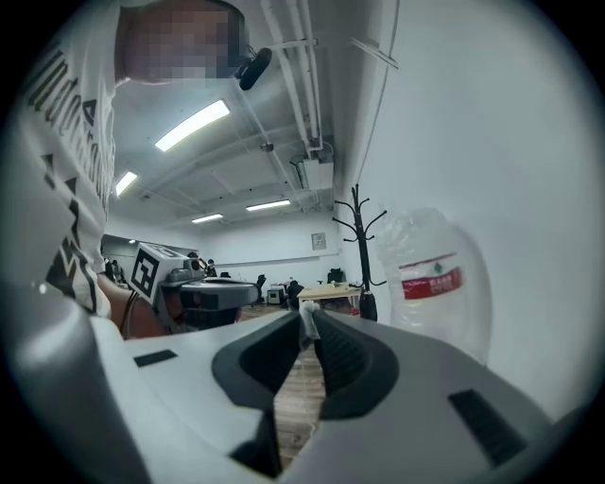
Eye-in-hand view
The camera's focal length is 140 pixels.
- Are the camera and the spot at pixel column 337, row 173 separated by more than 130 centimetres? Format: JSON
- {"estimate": true}
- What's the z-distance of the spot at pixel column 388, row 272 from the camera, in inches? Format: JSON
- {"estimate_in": 17.1}
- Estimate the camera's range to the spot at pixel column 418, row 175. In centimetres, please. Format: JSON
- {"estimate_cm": 54.4}
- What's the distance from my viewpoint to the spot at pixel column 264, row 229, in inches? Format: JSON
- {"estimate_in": 204.1}
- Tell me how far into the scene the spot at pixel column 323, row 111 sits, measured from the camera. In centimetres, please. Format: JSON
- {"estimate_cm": 176.2}
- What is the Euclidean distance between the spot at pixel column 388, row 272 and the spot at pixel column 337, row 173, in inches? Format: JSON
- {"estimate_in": 120.3}
